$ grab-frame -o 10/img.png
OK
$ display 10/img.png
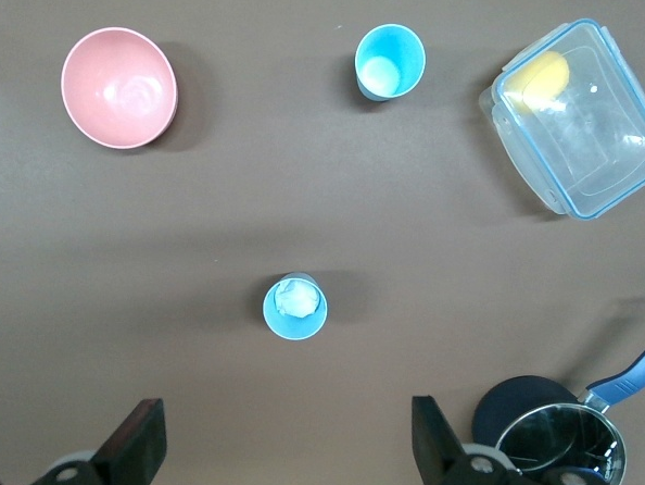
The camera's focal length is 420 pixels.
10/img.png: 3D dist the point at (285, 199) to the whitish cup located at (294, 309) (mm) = 145
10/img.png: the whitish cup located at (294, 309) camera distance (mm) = 551
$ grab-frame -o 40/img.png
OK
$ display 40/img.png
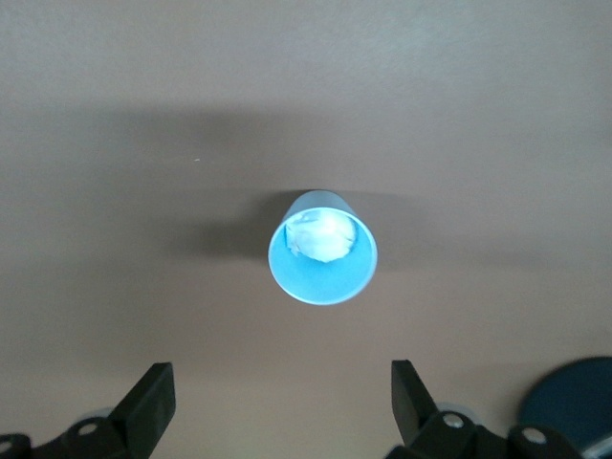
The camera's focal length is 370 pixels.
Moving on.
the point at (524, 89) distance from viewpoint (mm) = 287
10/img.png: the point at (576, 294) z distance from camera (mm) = 579
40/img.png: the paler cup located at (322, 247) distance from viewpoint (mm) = 308
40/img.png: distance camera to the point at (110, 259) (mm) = 348
